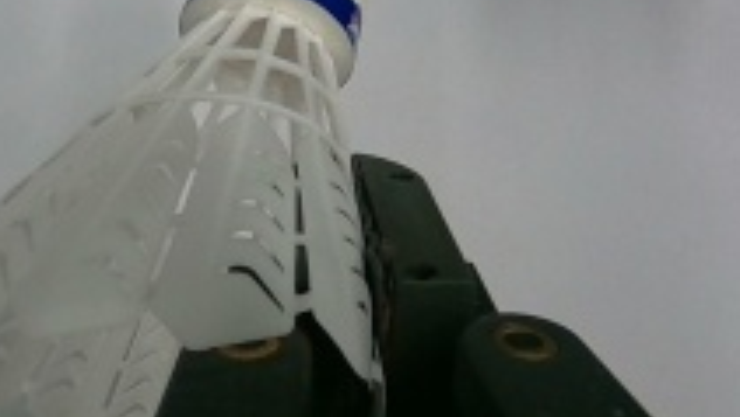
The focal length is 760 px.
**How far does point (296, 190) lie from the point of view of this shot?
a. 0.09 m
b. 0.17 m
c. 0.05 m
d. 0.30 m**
a. 0.09 m

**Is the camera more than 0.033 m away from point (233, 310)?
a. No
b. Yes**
b. Yes

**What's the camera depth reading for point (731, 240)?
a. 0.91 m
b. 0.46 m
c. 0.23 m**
c. 0.23 m

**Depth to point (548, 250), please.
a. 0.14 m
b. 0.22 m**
b. 0.22 m

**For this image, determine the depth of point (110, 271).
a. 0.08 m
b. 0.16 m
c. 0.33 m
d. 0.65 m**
a. 0.08 m

